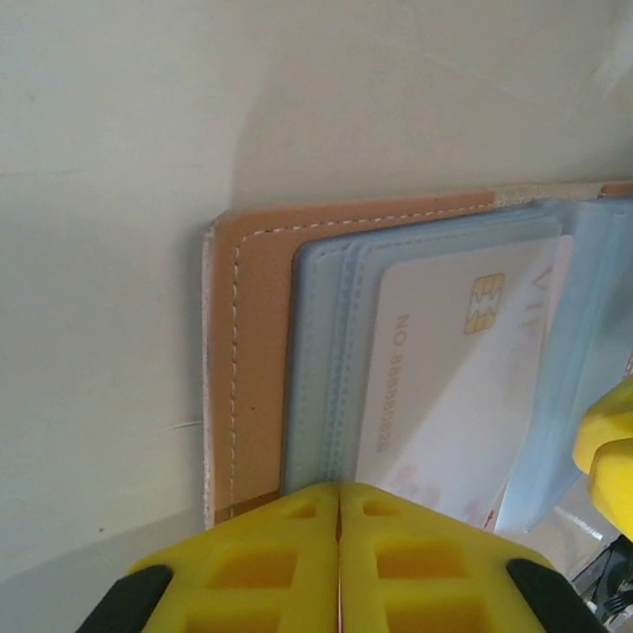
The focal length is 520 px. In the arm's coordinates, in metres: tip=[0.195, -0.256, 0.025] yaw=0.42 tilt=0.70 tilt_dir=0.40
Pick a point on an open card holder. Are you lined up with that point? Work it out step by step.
Open card holder: at (253, 347)
Where the gripper would land if lowered straight down: (308, 481)
Offset right in the picture ≈ -0.012 m
Offset up in the picture ≈ 0.037 m
Picture right, in the arm's axes = (cos(yaw), sin(yaw)) = (cos(0.42), sin(0.42)) = (0.913, 0.408)
Picture up, in the arm's axes = (-sin(yaw), cos(yaw)) = (-0.408, 0.913)
Move = offset right × picture right + offset up × picture up = -0.012 × (0.913, 0.408) + 0.037 × (-0.408, 0.913) = (-0.026, 0.029) m
Goal = tip + move = (0.195, -0.256) + (-0.026, 0.029) = (0.169, -0.227) m
Length of the move = √((-0.026)² + 0.029²) = 0.039 m
Lined up (within 0.02 m)? 0.039 ≥ 0.02, so no
